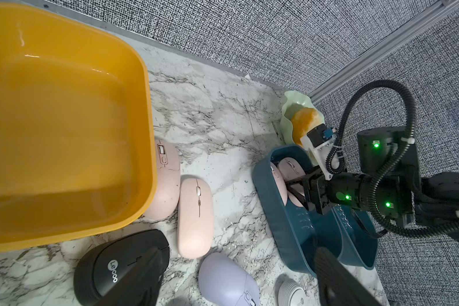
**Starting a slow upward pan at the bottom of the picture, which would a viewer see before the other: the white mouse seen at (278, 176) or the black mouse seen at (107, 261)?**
The black mouse.

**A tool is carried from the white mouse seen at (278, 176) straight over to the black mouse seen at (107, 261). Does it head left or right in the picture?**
Left.

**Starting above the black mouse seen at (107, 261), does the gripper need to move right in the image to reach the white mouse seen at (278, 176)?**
Yes.

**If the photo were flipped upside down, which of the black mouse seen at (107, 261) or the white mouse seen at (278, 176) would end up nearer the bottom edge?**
The white mouse.

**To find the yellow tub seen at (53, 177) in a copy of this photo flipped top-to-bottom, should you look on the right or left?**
Left.

